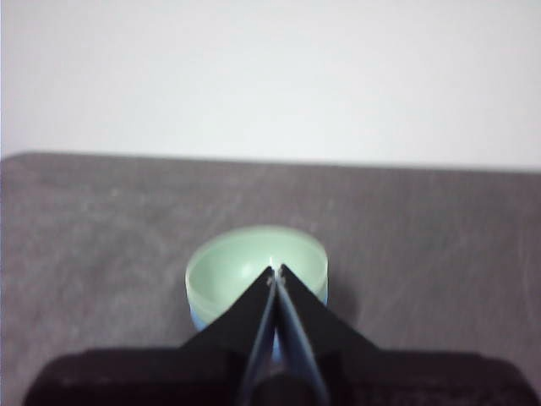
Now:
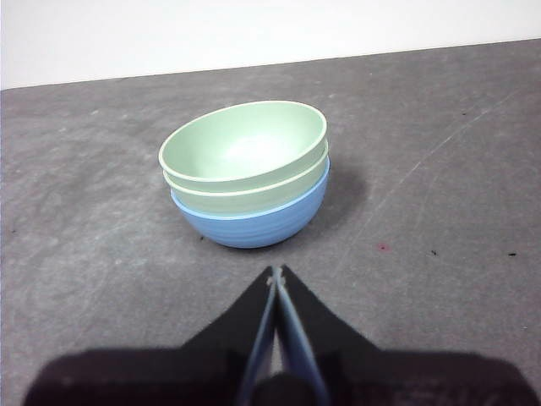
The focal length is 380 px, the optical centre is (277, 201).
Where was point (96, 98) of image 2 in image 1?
[117, 176]
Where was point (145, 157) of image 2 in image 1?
[161, 249]
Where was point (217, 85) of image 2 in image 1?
[229, 177]
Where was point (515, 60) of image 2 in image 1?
[492, 189]
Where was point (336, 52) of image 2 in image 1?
[337, 159]
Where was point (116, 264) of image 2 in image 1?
hidden
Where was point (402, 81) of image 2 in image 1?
[393, 198]
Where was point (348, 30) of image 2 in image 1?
[349, 142]
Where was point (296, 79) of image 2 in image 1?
[300, 180]
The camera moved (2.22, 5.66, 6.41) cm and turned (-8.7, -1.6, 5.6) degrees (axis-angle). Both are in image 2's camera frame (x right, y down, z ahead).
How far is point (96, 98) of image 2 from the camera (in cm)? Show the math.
Same point in image 1: (117, 176)
Lens distortion: small
Corrected for the turn = (117, 176) rotated by (8.7, 1.6, -5.6) degrees = (122, 133)
Parallax in y = 133 − 98 = 35 px
Pixels from centre = 133 − 201 = -68 px
Depth = (focal length × move down − pixels from centre × move ahead) ÷ parallax = (380 × 5.66 − (-68) × 6.41) ÷ 35 = (2150.8 − (-435.88)) ÷ 35 = 2586.68 ÷ 35 = 73.9 cm
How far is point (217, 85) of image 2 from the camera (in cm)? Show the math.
Same point in image 1: (229, 177)
Lens distortion: small
Corrected for the turn = (229, 177) rotated by (8.7, 1.6, -5.6) degrees = (234, 123)
Parallax in y = 123 − 85 = 38 px
Pixels from centre = 123 − 201 = -78 px
Depth = (focal length × move down − pixels from centre × move ahead) ÷ parallax = (380 × 5.66 − (-78) × 6.41) ÷ 38 = (2150.8 − (-499.98)) ÷ 38 = 2650.78 ÷ 38 = 69.8 cm
